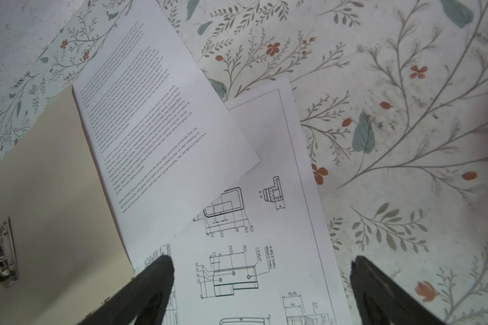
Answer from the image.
Seen from the wrist camera, the drawing sheet located at (258, 277) sits off the gripper axis vertically, at 7cm down.
To line up with the line-drawing sheet located at (232, 272), the gripper must shift left.
For the fingertips to be even with the drawing sheet located at (258, 277), the arm must advance 4cm.
Relative to the camera, the line-drawing sheet located at (232, 272) sits at a depth of 17cm.
The gripper's vertical error to the line-drawing sheet located at (232, 272), expressed in its own frame, is 8cm down.
